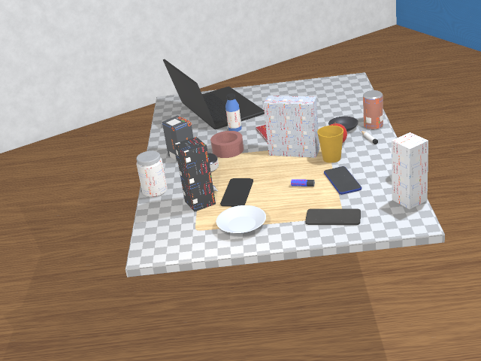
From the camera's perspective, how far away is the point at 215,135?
8.036 feet

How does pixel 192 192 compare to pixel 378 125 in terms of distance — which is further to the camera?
pixel 378 125

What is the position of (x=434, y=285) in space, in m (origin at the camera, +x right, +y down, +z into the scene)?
(0.804, 0.436, 2.980)

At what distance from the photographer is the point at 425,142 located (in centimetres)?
194.4

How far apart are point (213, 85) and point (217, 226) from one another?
319.7cm

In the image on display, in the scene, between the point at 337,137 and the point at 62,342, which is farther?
the point at 62,342

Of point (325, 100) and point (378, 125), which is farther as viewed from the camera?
point (325, 100)

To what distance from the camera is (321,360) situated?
2.682 m

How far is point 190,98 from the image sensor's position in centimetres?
267.6

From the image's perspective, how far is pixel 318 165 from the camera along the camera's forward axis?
2.291m

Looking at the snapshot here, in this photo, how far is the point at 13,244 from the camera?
11.857 ft

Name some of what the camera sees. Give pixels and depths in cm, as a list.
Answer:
- phone [333,216]: 201.0 cm
- battery [302,183]: 217.5 cm

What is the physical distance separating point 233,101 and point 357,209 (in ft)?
2.311

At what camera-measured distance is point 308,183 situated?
2.170 meters

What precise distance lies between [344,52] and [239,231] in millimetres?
3663

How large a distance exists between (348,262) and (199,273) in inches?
26.28

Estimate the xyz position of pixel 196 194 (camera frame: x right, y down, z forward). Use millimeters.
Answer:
(-129, 41, 2108)

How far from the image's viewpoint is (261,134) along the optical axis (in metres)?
2.526
